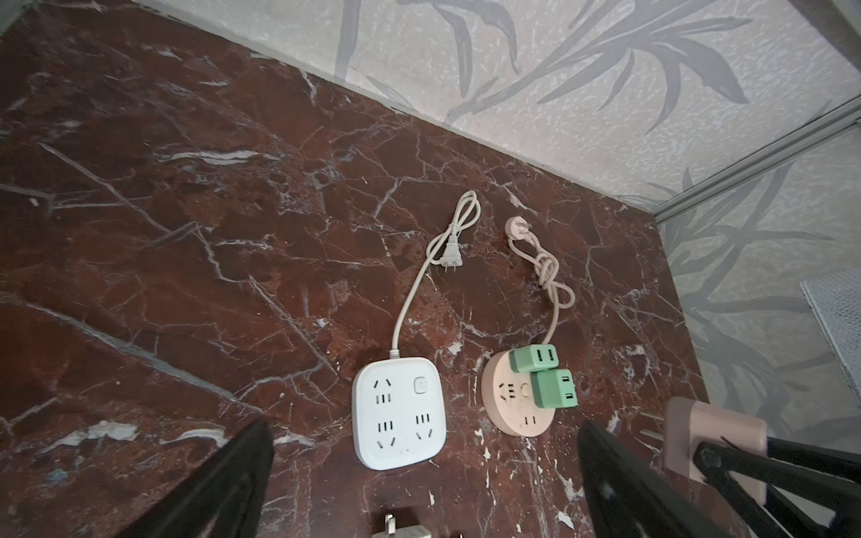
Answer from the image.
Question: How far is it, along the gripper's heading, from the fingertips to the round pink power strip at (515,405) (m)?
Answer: Around 0.21 m.

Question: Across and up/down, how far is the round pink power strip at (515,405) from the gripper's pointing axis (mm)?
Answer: 112 mm right and 227 mm down.

